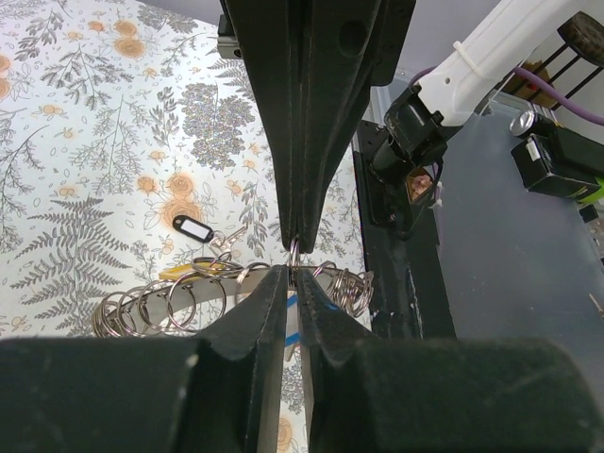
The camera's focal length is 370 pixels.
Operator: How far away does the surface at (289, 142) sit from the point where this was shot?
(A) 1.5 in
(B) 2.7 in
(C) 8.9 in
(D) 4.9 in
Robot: (D) 4.9 in
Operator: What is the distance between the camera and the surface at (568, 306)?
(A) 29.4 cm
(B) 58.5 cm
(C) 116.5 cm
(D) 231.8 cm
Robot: (B) 58.5 cm
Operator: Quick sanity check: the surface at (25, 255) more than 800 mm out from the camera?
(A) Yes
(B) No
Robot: (B) No
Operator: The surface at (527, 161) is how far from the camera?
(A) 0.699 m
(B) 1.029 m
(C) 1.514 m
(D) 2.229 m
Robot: (A) 0.699 m
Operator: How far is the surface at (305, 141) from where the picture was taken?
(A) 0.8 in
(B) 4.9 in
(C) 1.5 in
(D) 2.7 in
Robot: (B) 4.9 in
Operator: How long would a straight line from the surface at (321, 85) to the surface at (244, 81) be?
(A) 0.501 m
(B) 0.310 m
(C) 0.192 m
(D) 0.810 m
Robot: (A) 0.501 m
